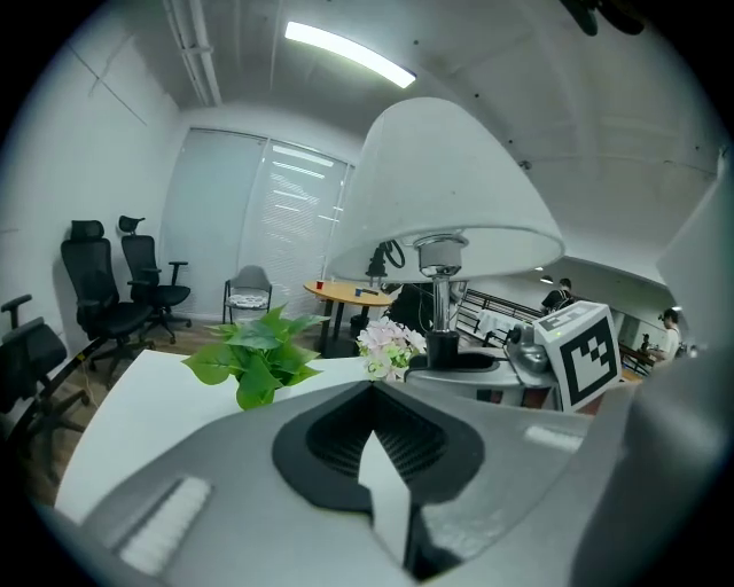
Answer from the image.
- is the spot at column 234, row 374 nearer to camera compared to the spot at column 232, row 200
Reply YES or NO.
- YES
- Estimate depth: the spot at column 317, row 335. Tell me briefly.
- It's about 2.17 m away.
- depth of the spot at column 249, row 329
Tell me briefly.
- 0.21 m, roughly.
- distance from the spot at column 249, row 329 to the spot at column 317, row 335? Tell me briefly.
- 2.07 m or so.
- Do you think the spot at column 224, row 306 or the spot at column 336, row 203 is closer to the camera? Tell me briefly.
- The spot at column 224, row 306, it seems.
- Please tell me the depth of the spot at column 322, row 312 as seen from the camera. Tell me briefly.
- 2.37 m.
